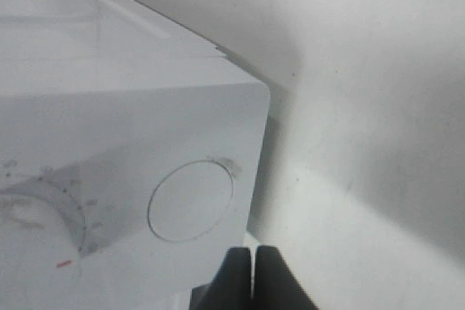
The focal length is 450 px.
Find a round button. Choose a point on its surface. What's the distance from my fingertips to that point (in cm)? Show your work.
Where the fingertips would meet: at (248, 279), depth ≈ 12.0 cm
Round button: at (190, 201), depth ≈ 16.3 cm
Forward = object depth - fingertip depth = 16.3 - 12.0 = 4.3 cm
Right of the fingertips ≈ -2.1 cm
Down from the fingertips ≈ -1.8 cm
Straight-line distance = √(forward² + right² + down²) = √(4.3² + (-2.1)² + (-1.8)²) = 5.1 cm
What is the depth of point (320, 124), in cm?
16.8
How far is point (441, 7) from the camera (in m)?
0.123
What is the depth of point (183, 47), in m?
0.182
